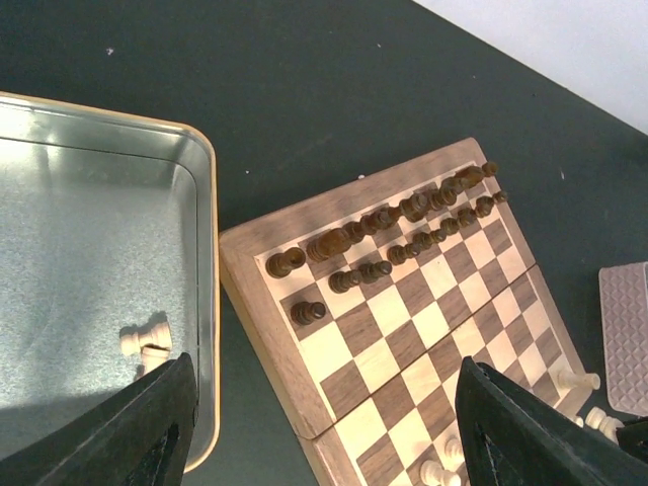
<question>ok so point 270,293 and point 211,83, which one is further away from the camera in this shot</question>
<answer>point 211,83</answer>
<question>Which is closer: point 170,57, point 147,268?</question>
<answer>point 147,268</answer>
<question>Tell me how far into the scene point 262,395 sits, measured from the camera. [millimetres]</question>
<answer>265 mm</answer>
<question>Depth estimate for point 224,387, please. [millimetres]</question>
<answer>255 mm</answer>
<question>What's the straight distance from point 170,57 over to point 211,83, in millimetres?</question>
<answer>33 mm</answer>
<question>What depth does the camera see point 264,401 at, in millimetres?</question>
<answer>265 mm</answer>
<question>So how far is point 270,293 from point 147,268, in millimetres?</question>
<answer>78 mm</answer>
